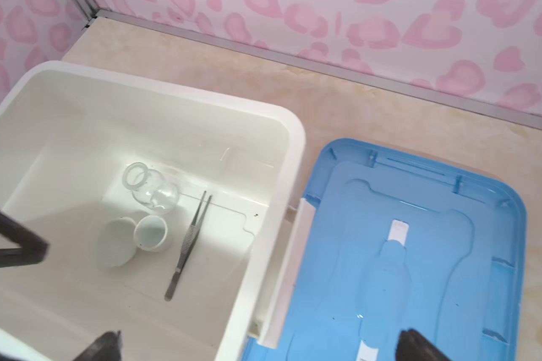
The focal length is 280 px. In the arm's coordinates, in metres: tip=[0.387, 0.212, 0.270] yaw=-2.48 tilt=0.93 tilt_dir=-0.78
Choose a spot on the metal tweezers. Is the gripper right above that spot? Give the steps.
Metal tweezers: at (190, 244)
Where the gripper would land: (281, 340)
Gap right in the image ≈ -0.131 m
Gap up in the image ≈ 0.105 m
Image right, in the arm's axes = (cos(yaw), sin(yaw)) = (cos(-2.48), sin(-2.48)) = (-0.789, -0.614)
Image up, in the arm's axes = (-sin(yaw), cos(yaw)) = (0.614, -0.789)
Move = gap right · image right + gap up · image up = -0.131 · (-0.789, -0.614) + 0.105 · (0.614, -0.789) = (0.168, -0.002) m
New position = tip + move = (0.387, 0.212) + (0.168, -0.002) = (0.555, 0.210) m
Length of the move = √(0.168² + (-0.002)²) = 0.168 m
Lined up (within 0.02 m)? 0.168 ≥ 0.02, so no
